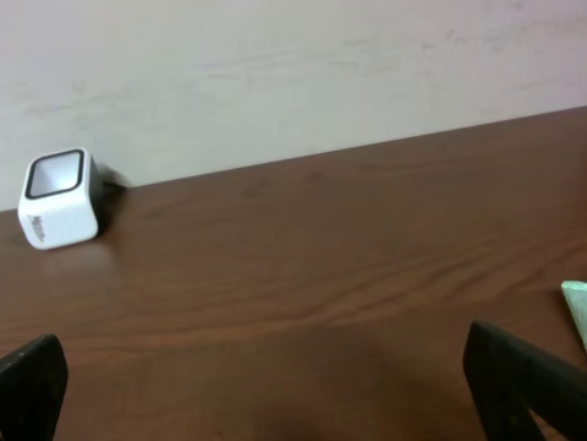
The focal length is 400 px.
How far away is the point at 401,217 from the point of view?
441 mm

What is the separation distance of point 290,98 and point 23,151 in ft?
1.298

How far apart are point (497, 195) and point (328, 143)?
9.64 inches

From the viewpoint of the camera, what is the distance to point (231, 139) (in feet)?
1.907

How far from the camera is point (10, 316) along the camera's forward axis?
369 mm

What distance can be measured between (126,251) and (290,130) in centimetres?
29.0

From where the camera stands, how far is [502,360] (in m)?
0.085

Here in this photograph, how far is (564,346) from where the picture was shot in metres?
0.286

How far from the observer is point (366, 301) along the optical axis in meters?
0.341

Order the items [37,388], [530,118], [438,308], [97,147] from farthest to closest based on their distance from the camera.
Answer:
[530,118], [97,147], [438,308], [37,388]

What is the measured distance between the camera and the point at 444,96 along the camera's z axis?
596mm

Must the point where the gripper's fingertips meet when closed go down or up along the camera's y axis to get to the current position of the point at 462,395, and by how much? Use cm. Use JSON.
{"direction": "down", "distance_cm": 7.6}

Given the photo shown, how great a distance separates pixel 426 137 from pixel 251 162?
26.7cm

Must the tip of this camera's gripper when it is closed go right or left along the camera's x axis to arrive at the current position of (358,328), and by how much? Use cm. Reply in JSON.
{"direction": "right", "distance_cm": 6.0}

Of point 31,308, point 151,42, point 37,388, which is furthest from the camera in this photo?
point 151,42

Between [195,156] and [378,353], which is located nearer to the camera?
[378,353]

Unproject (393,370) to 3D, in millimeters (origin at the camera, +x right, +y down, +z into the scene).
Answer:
(68, 104, 282)

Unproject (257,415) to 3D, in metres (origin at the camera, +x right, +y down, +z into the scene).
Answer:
(-0.024, 0.129, 0.262)

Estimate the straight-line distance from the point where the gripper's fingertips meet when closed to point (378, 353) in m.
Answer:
0.223

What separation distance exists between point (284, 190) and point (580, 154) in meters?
0.363

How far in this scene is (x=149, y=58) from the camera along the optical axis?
1.664 ft

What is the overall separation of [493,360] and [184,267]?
1.174ft

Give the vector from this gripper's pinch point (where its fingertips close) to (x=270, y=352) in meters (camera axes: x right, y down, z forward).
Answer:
(-0.009, 0.067, 0.212)

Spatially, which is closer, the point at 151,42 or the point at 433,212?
the point at 433,212

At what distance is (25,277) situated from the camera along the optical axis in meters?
0.422

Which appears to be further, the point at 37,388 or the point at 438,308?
the point at 438,308

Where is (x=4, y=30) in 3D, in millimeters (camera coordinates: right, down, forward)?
(-363, -240, 462)
